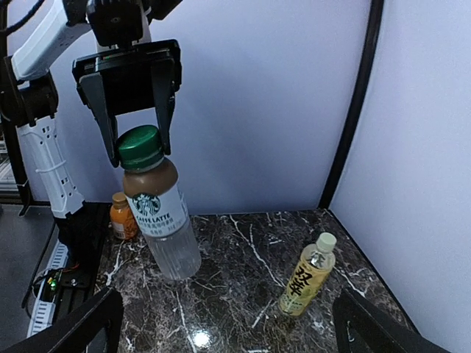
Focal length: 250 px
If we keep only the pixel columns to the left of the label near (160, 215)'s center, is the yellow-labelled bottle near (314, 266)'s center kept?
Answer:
no
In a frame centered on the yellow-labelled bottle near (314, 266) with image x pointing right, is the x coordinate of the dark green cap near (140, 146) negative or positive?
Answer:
negative
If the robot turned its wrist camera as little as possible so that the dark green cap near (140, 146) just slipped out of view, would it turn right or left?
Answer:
right
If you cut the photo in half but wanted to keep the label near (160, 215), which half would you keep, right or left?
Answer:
left
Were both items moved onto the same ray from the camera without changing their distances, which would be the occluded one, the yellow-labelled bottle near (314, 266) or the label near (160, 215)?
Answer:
the yellow-labelled bottle
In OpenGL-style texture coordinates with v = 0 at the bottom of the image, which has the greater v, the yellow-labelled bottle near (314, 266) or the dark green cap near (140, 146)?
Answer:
the dark green cap
